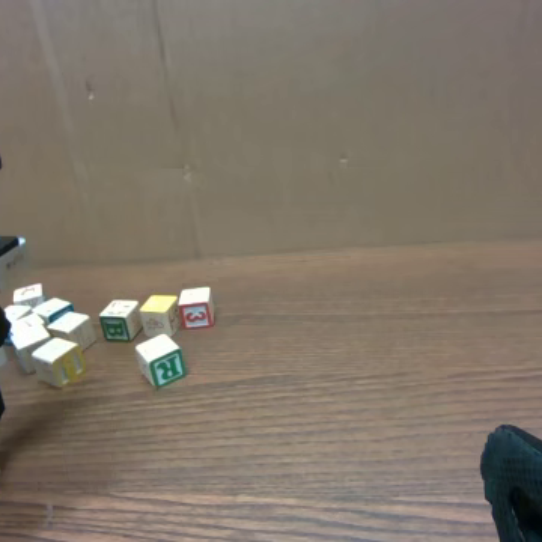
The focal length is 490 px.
[request] If the green-lettered cube at (158, 351)'s image x-coordinate (increasing rightward) were mistakenly reported using the pale printed cube at (71, 328)'s, would the value be too small or too large?
[reply] too small
[request] Camera's view: is leftward or rightward the way to push the pale printed cube at (71, 328) so it ends up touching the green-lettered cube at (158, 351)?
[reply] rightward
